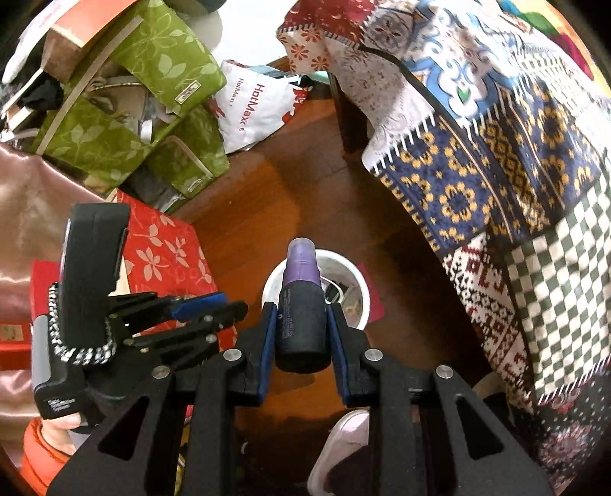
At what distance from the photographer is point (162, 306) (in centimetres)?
16.7

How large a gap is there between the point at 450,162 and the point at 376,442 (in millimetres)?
233

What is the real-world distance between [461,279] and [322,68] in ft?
1.397

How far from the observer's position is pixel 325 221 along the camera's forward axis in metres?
0.621

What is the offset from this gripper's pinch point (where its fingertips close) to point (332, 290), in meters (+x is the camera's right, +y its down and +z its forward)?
(0.078, 0.052, 0.410)

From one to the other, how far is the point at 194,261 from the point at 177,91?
0.441 metres

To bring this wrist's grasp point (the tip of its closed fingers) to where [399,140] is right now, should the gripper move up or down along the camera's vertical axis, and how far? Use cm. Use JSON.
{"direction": "up", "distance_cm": 14.5}

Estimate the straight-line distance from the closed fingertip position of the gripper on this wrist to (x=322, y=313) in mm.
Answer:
23

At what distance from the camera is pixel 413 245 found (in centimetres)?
54.6

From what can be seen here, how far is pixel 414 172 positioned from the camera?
208 mm

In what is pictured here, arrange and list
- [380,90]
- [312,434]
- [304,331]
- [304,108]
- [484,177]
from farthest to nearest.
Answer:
1. [304,108]
2. [312,434]
3. [380,90]
4. [484,177]
5. [304,331]

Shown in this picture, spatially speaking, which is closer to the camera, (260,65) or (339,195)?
(339,195)

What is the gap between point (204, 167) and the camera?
0.675m

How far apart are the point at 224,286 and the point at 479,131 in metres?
0.670

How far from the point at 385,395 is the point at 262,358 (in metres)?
0.046

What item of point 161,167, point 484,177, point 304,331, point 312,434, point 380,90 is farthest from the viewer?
point 161,167

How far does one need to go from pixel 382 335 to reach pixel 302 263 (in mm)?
476

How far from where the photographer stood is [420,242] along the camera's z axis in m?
0.543

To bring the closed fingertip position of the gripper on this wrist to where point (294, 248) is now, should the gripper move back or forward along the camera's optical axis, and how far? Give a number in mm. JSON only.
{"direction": "forward", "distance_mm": 19}

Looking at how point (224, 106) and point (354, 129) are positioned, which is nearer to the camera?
point (354, 129)

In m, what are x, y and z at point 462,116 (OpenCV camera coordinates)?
(0.151, -0.125, 0.150)

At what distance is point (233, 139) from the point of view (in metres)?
0.696

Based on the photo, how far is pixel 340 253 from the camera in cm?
59.3

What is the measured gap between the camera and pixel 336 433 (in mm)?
412

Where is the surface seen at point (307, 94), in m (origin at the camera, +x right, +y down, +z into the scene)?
(0.032, -0.579, 0.722)

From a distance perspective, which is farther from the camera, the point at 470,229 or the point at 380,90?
the point at 380,90

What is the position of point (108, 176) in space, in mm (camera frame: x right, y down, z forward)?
(-466, -188, 414)
